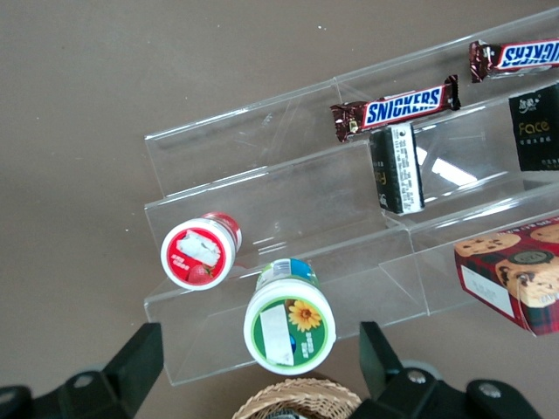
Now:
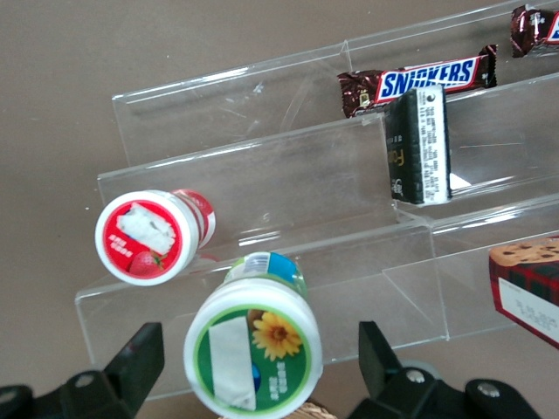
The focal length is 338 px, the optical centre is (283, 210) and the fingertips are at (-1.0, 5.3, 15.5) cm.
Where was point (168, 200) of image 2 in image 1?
[212, 226]
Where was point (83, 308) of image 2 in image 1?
[150, 311]
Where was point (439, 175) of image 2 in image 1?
[413, 191]
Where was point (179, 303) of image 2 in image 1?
[224, 301]
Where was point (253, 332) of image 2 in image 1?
[289, 314]
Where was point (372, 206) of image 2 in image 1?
[365, 214]
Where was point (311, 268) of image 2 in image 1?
[321, 268]
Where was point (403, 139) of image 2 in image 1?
[384, 164]
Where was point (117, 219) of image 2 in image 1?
[177, 243]
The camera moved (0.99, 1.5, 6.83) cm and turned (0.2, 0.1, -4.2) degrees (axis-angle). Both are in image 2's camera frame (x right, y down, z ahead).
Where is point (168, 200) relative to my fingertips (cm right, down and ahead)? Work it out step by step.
Match in image 1: (212, 226)
Lens distortion: small
With the camera's turn undone = (212, 226) rotated by (-0.2, -0.1, 4.2) degrees = (210, 222)
Disparity in x = 210 - 168 = 42 px
Pixels from centre = 210 - 283 = -73 px
Depth = (focal length × move right - pixels from centre × move ahead) / disparity = (338 × 0.99 - (-73) × 6.83) / 42 = (334.62 - (-498.59)) / 42 = 833.21 / 42 = 19.8 cm
Right of the camera = (x - centre x) × depth / focal length = (168 - 283) × 19.8 / 338 = -6.7 cm
Down from the camera = (y - centre y) × depth / focal length = (200 - 210) × 19.8 / 338 = -0.6 cm
From the fingertips = (right, down, depth) - fingertips = (-6.7, -0.6, 19.8) - (-1.0, 5.3, 15.5) = (-5.7, -5.9, 4.3) cm
If I closed now, would that point be between the fingertips? no
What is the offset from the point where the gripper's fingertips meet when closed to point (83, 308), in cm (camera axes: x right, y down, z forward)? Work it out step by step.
Match in image 1: (150, 311)
Lens distortion: small
With the camera's turn undone = (150, 311) rotated by (-0.2, -0.1, 4.2) degrees = (142, 302)
Disparity in x = 142 - 83 = 59 px
Pixels from centre = 142 - 283 = -141 px
Depth = (focal length × move right - pixels from centre × move ahead) / disparity = (338 × 0.99 - (-141) × 6.83) / 59 = (334.62 - (-963.03)) / 59 = 1297.65 / 59 = 22.0 cm
Right of the camera ≈ -13.2 cm
Down from the camera ≈ 6.5 cm
From the fingertips = (right, down, depth) - fingertips = (-13.2, 6.5, 22.0) - (-1.0, 5.3, 15.5) = (-12.2, 1.2, 6.5) cm
If I closed now, would that point be between the fingertips? no
